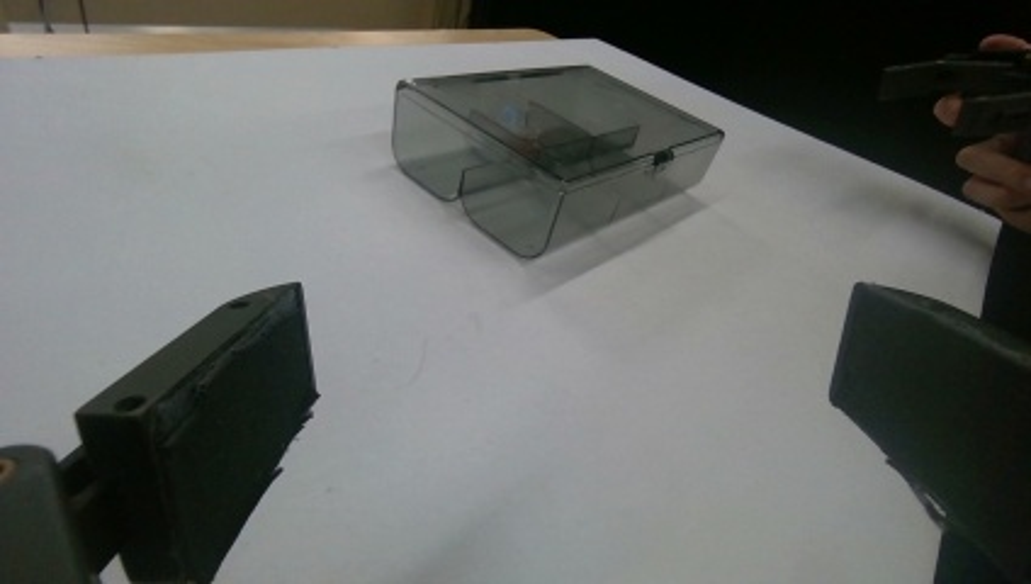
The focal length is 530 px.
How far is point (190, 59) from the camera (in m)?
0.36
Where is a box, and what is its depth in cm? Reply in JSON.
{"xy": [553, 147], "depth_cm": 26.4}
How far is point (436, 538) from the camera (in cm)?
15.2
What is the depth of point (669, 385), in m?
0.23
